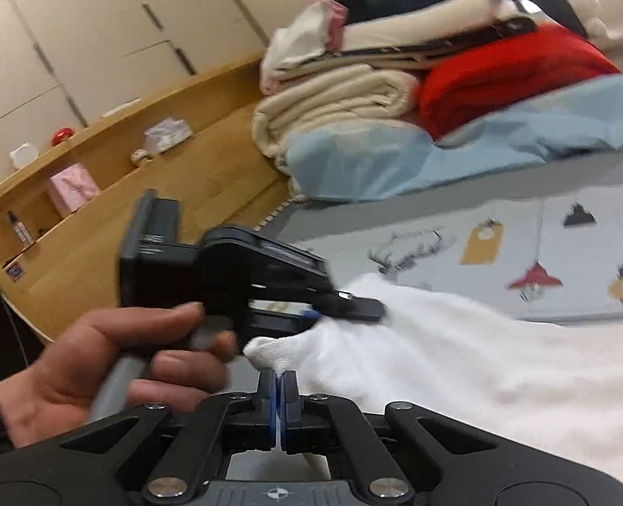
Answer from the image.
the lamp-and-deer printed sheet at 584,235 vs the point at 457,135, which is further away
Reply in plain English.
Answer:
The point at 457,135 is deeper.
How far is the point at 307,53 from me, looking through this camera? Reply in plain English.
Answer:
107.0 centimeters, roughly.
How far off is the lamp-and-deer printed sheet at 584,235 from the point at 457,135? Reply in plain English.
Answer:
51.2 centimeters or so.
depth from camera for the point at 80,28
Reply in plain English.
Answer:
It's roughly 98.5 centimeters from the lens.
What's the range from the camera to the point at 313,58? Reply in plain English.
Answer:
Roughly 106.6 centimeters.
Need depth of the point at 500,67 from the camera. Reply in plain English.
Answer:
Roughly 70.5 centimeters.
